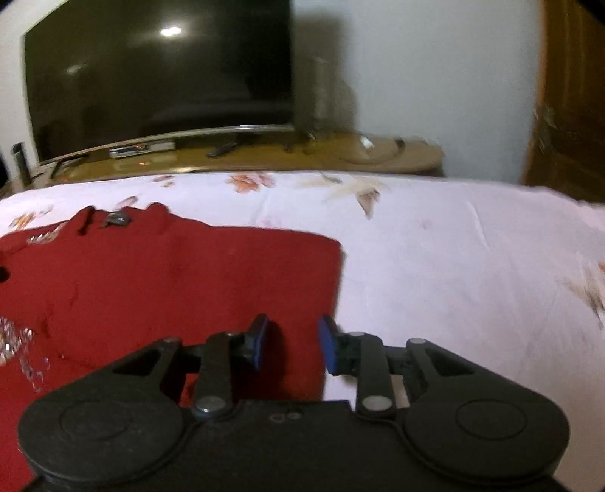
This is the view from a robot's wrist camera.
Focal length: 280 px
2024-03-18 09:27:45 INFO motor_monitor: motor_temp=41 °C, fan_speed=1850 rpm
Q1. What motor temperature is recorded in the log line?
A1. The recorded motor temperature is 41 °C.

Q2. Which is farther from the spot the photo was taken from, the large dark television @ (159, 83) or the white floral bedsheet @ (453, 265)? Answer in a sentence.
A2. That would be the large dark television.

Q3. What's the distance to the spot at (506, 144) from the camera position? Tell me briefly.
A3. Estimated at 90.0 cm.

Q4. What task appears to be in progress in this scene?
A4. Possibly folding a garment

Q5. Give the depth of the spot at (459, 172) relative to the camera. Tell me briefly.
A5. Around 102.5 cm.

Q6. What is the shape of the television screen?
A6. The television screen is rectangular.

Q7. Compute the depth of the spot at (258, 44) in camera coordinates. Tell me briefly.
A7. 61.1 cm.

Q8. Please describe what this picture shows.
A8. A black gripper with blue-tipped fingers is positioned before a red cloth with shiny embellishments on a white floral sheet, with a television on a stand and a wooden door in the background.

